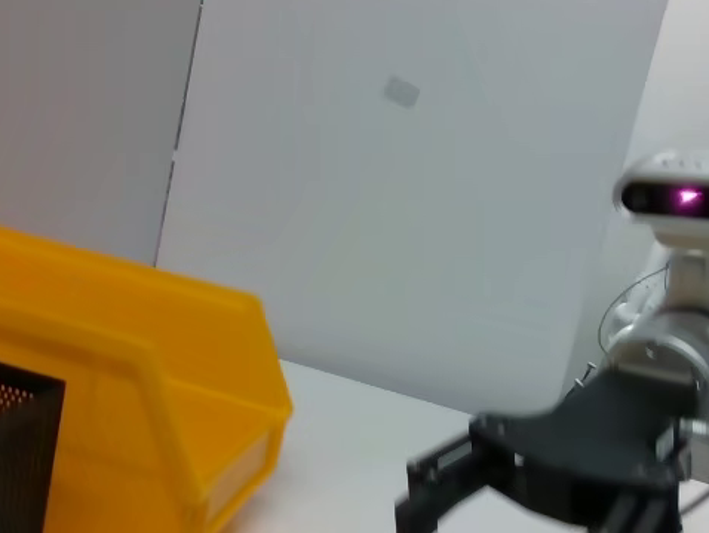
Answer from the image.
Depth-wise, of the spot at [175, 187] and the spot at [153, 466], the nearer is the spot at [153, 466].
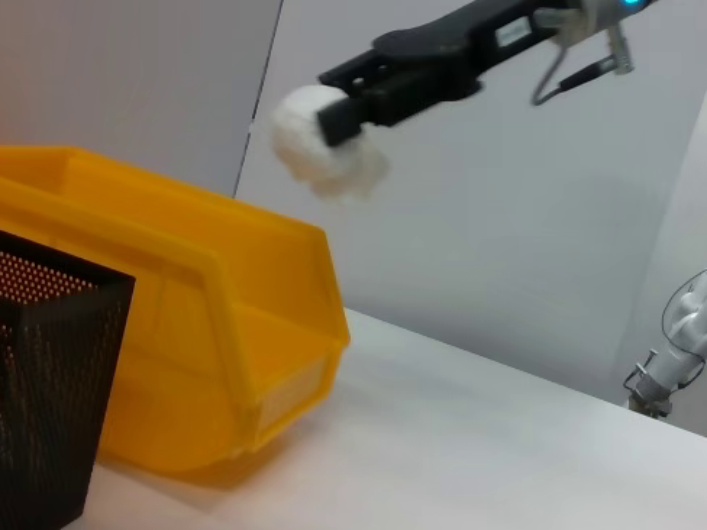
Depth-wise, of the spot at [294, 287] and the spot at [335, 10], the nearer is the spot at [294, 287].
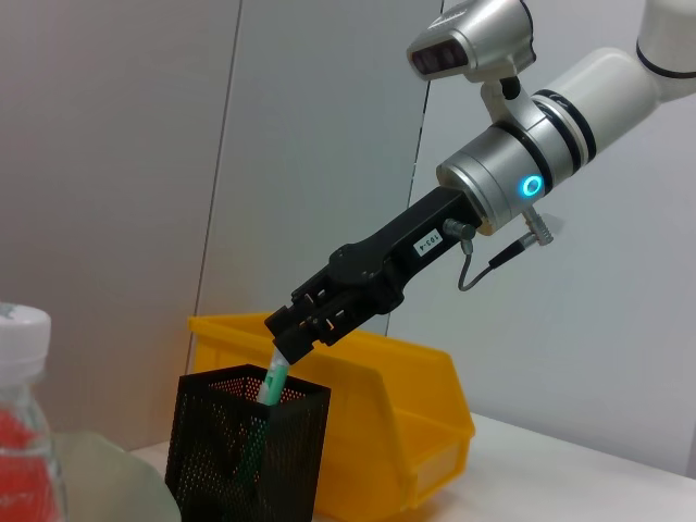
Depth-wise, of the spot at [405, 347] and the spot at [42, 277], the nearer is the spot at [42, 277].
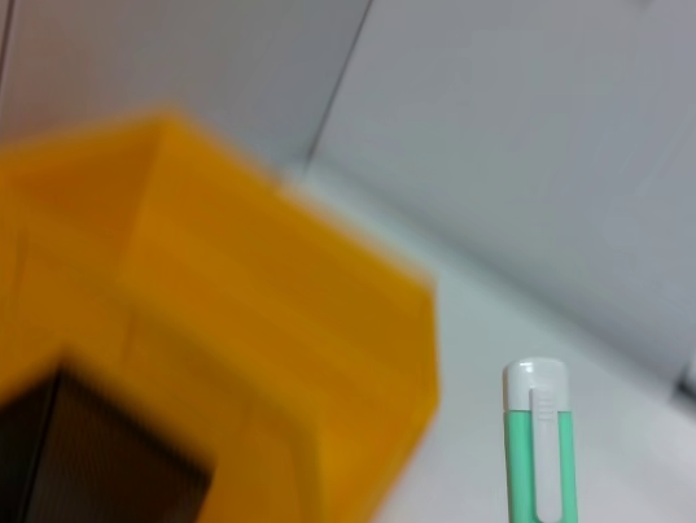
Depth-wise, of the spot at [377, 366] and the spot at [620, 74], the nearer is the spot at [377, 366].
